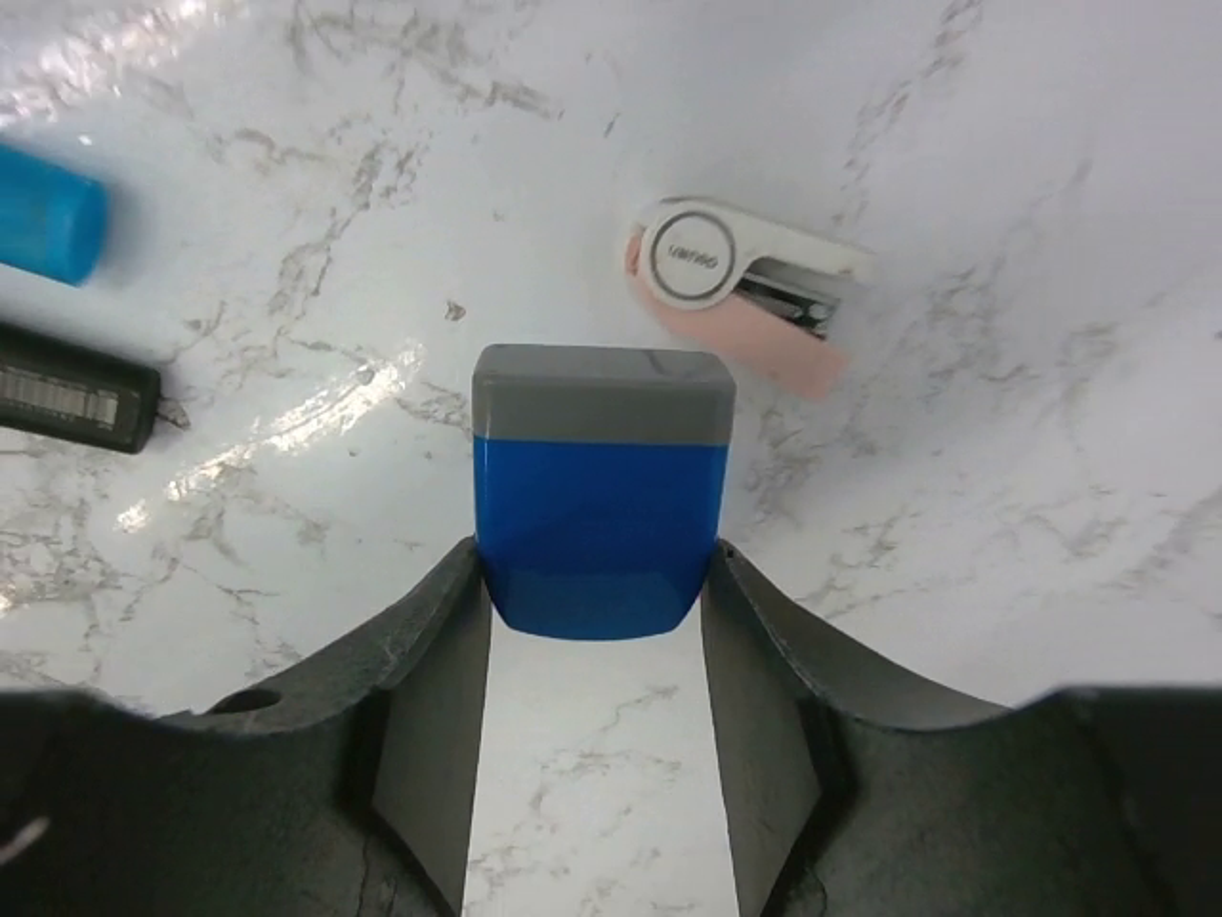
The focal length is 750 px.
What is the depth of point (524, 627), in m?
0.14
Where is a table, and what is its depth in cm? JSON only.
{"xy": [993, 575], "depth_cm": 25.4}
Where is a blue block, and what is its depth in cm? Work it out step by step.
Position in the image: (606, 528)
Edges: (593, 638), (604, 348)
Size in pixels = √((604 - 593)² + (638 - 348)²) = 290 px
Actual size ≈ 5.5 cm
Distance from the camera = focal length × actual size / size in pixels = 750 × 5.5 / 290 = 14.2 cm
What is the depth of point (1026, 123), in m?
0.21
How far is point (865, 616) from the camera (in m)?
0.25
